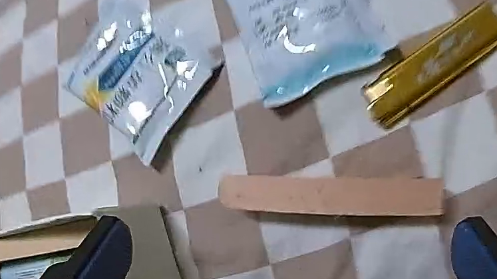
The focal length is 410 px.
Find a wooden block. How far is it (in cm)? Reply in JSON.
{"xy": [328, 196], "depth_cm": 16.5}
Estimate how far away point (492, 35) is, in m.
0.174
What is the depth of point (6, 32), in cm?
27.0
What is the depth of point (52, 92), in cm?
24.0
